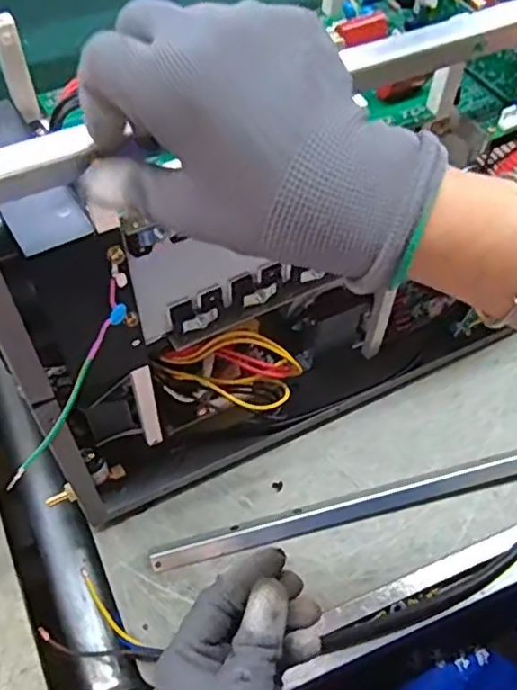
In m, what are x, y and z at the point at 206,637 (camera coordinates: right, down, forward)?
(-0.027, 0.155, 0.317)

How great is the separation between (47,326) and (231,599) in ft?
0.598

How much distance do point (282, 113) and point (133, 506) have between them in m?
0.360

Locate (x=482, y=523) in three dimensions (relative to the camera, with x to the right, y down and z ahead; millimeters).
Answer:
(185, 148, 510)

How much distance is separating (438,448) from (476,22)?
1.045ft

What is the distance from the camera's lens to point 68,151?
0.295 meters

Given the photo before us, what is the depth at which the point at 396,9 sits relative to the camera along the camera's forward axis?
49.2 cm

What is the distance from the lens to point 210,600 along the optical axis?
326 mm

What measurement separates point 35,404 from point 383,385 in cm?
33.5

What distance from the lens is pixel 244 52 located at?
0.763 feet

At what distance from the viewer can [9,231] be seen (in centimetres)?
33.5

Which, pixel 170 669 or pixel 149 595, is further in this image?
pixel 149 595

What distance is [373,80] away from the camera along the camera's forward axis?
1.275 feet

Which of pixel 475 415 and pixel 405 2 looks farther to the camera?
pixel 475 415

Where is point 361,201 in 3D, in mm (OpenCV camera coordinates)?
(38, -51, 244)

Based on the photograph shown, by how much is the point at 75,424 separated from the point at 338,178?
34.5 cm

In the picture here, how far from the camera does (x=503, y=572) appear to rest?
0.481m

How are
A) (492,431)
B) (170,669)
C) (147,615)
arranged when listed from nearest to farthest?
(170,669)
(147,615)
(492,431)

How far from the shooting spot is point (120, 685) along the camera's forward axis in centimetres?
44.1

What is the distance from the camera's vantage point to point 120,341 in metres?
0.404

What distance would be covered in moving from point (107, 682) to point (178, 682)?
0.171m

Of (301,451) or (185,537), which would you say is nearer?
(185,537)

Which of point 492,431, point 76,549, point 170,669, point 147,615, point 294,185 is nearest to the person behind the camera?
point 294,185
